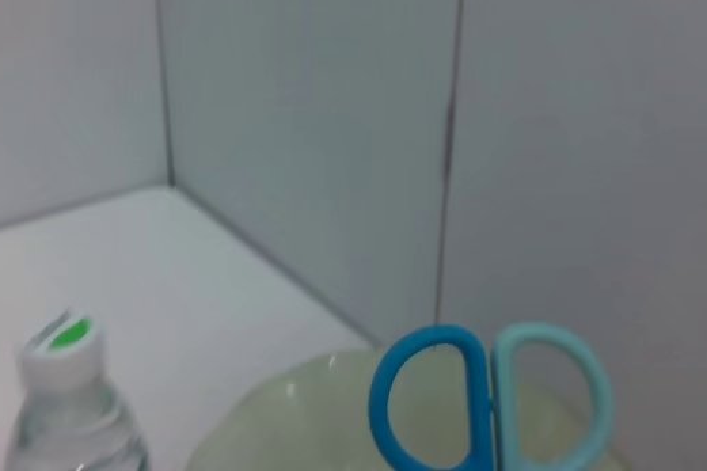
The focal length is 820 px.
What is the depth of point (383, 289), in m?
0.58
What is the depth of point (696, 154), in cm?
35.9
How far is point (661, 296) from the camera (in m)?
0.39
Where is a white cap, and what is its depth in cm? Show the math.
Pixel: (60, 361)
Endpoints: (42, 330), (83, 385)
Span in the image = √((83 − 42)² + (385 − 330)²) = 69 px
Physical span ≈ 2.6 cm
Depth = focal length × physical span ÷ span in the image = 820 × 2.6 ÷ 69 = 30.9 cm
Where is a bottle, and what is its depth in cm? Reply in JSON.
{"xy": [75, 422], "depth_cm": 32.3}
